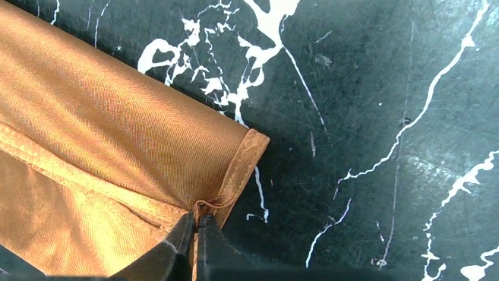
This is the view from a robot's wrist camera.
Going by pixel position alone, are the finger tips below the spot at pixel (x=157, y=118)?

Yes.

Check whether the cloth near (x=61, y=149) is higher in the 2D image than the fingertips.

Yes.

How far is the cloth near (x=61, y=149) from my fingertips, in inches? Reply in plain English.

The cloth sits 3.3 inches from the gripper's fingertips.

